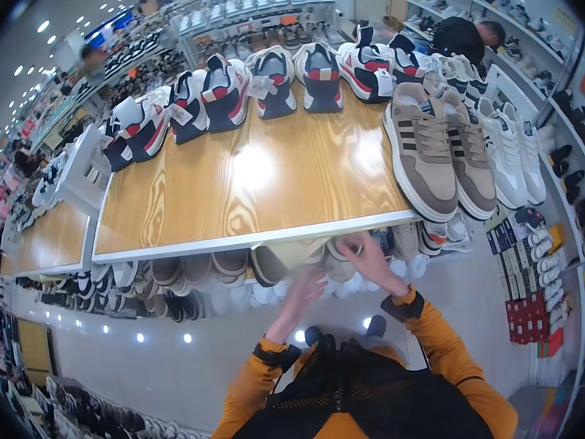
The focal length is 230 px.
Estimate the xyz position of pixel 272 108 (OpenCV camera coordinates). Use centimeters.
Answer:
(-4.5, -23.9, 44.5)

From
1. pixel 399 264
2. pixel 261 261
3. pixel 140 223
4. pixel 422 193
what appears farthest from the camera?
pixel 399 264

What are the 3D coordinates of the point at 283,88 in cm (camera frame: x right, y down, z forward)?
(-2.1, -28.5, 43.2)

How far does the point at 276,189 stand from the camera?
0.40 metres

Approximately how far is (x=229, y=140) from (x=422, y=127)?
0.38m

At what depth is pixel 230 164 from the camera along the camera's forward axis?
0.43 meters

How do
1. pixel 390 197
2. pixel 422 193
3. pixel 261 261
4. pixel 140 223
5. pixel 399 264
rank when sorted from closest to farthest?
pixel 422 193 → pixel 390 197 → pixel 140 223 → pixel 261 261 → pixel 399 264

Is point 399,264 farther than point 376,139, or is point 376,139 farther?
point 399,264

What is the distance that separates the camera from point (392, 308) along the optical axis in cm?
41.8

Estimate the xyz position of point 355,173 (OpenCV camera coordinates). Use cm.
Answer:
(11.3, -8.3, 38.9)

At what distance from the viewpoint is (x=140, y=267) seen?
0.68m

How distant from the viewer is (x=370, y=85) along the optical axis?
41.1 centimetres

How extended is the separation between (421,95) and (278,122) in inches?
12.38

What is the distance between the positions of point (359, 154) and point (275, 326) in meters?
0.38

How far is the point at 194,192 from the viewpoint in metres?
0.41

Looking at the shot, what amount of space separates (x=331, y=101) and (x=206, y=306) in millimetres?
1137

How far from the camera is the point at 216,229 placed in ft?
1.23

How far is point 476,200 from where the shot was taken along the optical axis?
11.74 inches

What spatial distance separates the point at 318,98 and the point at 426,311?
484mm

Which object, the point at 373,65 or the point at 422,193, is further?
the point at 373,65

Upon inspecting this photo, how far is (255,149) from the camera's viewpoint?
0.44m

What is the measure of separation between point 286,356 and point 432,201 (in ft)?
1.39

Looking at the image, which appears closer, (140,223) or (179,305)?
(140,223)
